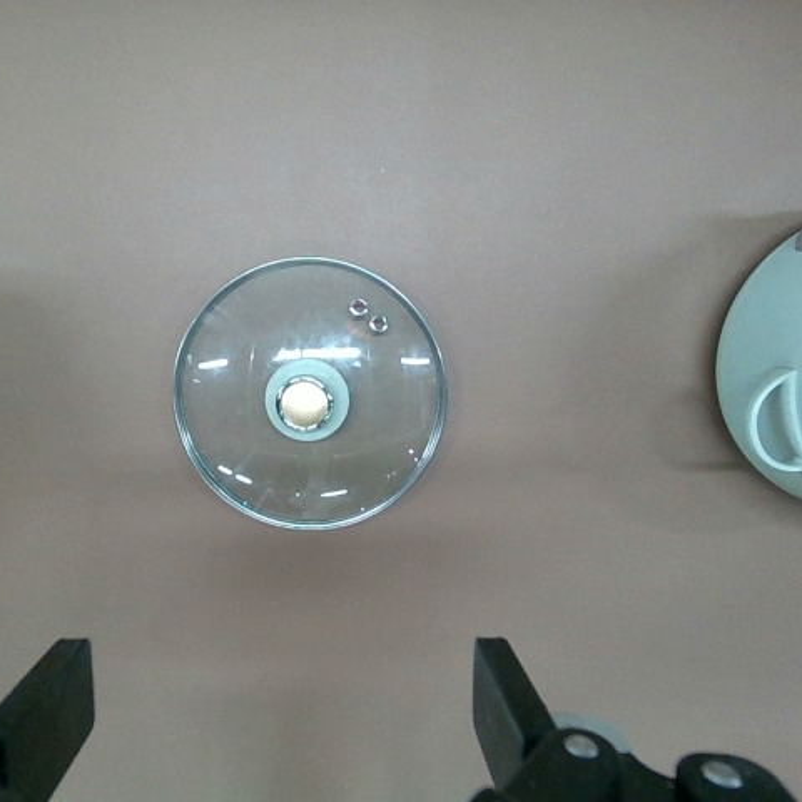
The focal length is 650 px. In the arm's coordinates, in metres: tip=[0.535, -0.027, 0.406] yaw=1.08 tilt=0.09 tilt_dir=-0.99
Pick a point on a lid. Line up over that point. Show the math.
Lid: at (311, 383)
Where the gripper would land: (334, 406)
Offset right in the picture ≈ -0.018 m
Offset up in the picture ≈ 0.021 m
Picture right, in the arm's axes = (cos(yaw), sin(yaw)) = (cos(1.08), sin(1.08)) = (0.471, 0.882)
Picture up, in the arm's axes = (-sin(yaw), cos(yaw)) = (-0.882, 0.471)
Move = offset right × picture right + offset up × picture up = -0.018 × (0.471, 0.882) + 0.021 × (-0.882, 0.471) = (-0.027, -0.006) m
New position = tip + move = (0.535, -0.027) + (-0.027, -0.006) = (0.508, -0.033) m
Length of the move = √((-0.027)² + (-0.006)²) = 0.028 m
Lined up already (within 0.02 m)? 0.028 ≥ 0.02, so no
